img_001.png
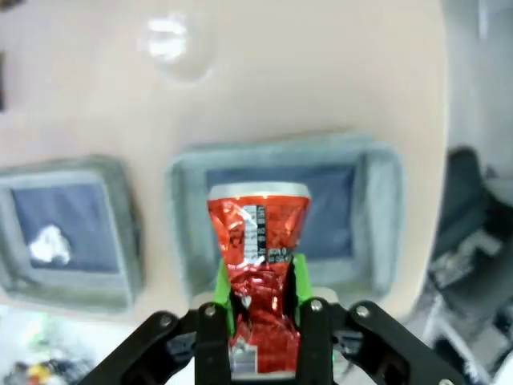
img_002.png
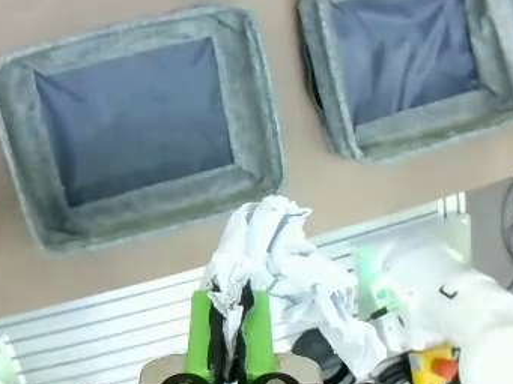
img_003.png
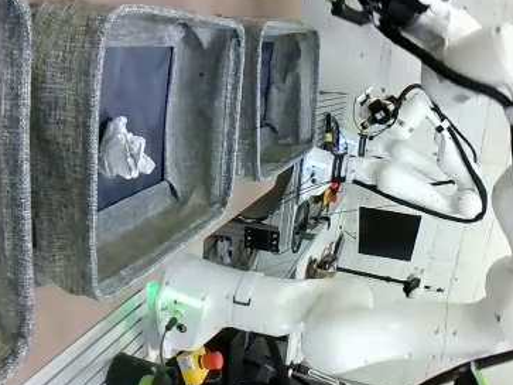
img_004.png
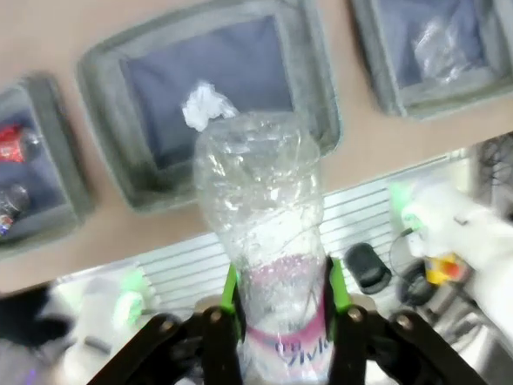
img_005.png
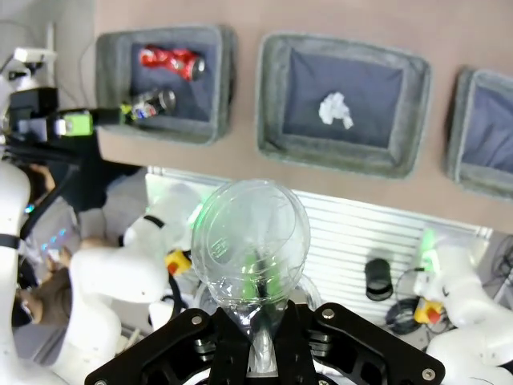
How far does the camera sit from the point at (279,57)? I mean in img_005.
48.2 centimeters.
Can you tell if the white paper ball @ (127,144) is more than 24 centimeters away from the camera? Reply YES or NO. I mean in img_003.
YES.
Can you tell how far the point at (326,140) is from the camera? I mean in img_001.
39.1 centimeters.
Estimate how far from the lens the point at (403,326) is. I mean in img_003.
79.2 centimeters.
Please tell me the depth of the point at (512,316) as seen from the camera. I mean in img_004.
33.5 centimeters.
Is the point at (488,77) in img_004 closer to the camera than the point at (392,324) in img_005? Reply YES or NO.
YES.
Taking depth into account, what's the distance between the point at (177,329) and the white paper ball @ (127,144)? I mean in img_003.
58.9 centimeters.
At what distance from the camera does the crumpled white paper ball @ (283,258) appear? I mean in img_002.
15.3 centimeters.
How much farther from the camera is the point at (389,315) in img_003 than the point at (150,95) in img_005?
24.3 centimeters.
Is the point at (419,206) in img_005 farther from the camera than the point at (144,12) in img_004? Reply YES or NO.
YES.
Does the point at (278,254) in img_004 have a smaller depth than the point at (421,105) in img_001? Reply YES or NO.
YES.
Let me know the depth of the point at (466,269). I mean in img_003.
345.9 centimeters.
